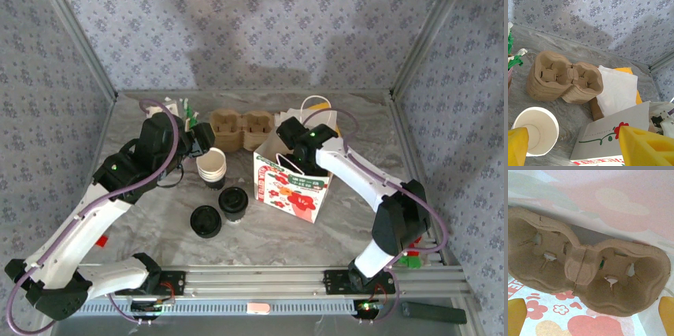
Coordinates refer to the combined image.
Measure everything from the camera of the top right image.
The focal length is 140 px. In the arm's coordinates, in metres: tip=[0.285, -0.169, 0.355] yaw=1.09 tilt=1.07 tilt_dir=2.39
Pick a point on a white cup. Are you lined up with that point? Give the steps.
White cup: pixel (535, 130)
Spot straight below the gripper: (517, 158)
Offset right in the picture ≈ 0.028 m
Offset up in the picture ≈ 0.062 m
Picture right, in the arm's axes = (cos(yaw), sin(yaw)) = (cos(1.09), sin(1.09)) = (0.462, 0.887)
Picture up, in the arm's axes = (-sin(yaw), cos(yaw)) = (-0.887, 0.462)
Move = offset right · picture right + offset up · picture up = 0.028 · (0.462, 0.887) + 0.062 · (-0.887, 0.462) = (-0.042, 0.053) m
New position = tip + move = (0.285, -0.169) + (-0.042, 0.053) = (0.243, -0.116) m
Length of the move = √((-0.042)² + 0.053²) = 0.068 m
Lined up (within 0.02 m)? 0.068 ≥ 0.02, so no
